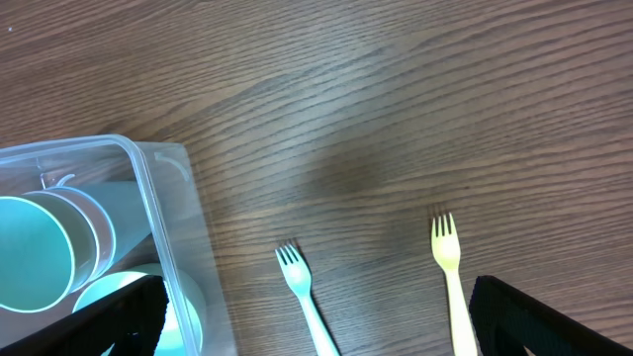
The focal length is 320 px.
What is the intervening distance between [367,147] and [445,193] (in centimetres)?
8.5

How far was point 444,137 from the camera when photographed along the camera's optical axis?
11.53 inches

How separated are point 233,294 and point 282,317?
0.06 meters

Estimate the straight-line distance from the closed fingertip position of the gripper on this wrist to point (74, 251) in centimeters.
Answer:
18.1

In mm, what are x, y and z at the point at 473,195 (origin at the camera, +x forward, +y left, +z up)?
(299, -149, -17)

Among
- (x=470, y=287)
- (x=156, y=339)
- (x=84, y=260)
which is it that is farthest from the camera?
(x=470, y=287)

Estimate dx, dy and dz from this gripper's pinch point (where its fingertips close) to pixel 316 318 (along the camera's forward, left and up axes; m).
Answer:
(0.227, -0.004, -0.108)

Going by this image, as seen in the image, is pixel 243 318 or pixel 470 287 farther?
pixel 243 318

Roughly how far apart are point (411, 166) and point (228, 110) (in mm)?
180

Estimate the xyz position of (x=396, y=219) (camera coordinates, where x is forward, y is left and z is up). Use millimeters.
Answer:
(308, -79, -41)

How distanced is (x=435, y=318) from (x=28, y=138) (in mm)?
451

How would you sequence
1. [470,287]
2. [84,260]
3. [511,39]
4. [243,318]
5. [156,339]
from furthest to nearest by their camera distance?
[243,318], [470,287], [511,39], [84,260], [156,339]

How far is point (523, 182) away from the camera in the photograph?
29.4 cm

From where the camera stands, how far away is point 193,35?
29.5 cm

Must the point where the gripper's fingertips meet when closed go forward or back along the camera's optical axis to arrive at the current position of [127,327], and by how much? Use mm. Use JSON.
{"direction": "back", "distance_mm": 18}

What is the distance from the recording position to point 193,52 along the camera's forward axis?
0.30 m

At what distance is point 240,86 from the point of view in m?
0.30

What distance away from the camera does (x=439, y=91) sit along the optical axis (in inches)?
11.29

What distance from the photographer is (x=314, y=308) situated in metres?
0.32

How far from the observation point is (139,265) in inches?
13.08

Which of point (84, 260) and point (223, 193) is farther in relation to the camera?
point (223, 193)

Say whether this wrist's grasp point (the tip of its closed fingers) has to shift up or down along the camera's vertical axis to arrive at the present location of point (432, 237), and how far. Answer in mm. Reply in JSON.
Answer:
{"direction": "down", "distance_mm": 23}

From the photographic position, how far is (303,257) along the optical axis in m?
0.32

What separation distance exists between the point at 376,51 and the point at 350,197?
5.29 inches

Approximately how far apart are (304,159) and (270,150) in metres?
0.03

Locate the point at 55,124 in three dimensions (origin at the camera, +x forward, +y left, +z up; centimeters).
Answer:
(31.8, 25.8, 5.3)

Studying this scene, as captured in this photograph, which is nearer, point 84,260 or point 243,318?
point 84,260
